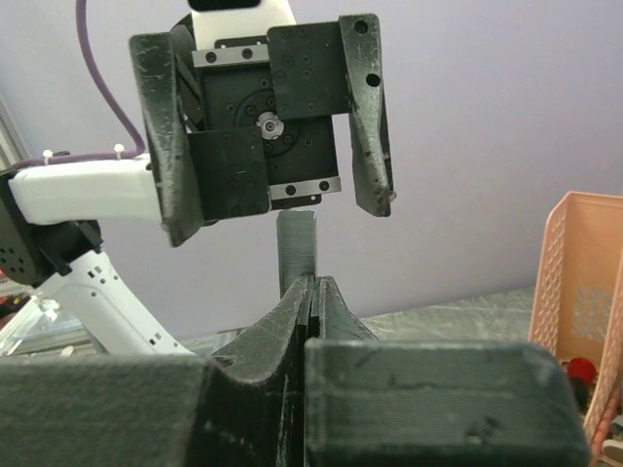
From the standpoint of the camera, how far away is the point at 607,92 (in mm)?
693

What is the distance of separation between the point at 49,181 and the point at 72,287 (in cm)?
12.6

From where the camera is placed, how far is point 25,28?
24.74 inches

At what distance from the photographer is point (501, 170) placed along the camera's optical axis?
2.429ft

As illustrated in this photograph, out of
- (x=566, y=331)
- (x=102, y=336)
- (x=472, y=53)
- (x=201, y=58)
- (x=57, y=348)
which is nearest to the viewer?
(x=201, y=58)

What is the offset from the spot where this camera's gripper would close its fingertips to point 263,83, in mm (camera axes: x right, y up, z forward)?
(-30, 105, 97)

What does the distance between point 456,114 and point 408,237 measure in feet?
0.771

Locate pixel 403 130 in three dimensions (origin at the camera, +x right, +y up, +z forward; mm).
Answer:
(156, 173, 704)

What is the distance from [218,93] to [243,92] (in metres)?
0.014

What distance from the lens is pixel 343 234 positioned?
777mm

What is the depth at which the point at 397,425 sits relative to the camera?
0.098ft

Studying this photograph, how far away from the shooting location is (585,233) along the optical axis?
52.1 cm

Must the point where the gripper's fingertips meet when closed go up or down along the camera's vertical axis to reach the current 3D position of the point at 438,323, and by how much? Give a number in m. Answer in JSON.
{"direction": "down", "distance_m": 0.147}

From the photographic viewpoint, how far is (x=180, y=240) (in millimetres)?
167

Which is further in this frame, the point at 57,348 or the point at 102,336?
the point at 57,348

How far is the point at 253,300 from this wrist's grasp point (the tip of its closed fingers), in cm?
69.5

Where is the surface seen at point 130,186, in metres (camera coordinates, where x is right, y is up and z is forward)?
(-0.156, 0.041, 0.374)

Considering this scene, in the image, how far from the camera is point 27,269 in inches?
17.59

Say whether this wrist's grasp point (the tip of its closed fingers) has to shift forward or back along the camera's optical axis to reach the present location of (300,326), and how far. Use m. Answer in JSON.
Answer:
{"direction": "back", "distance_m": 0.054}

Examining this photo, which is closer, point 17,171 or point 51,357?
point 51,357

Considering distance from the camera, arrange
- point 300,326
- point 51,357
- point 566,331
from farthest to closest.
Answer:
point 566,331 → point 300,326 → point 51,357

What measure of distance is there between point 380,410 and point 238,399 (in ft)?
0.066

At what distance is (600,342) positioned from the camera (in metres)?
0.568

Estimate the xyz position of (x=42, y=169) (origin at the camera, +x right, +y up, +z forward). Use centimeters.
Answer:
(-25.7, 6.1, 41.5)

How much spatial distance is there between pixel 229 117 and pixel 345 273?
589 millimetres
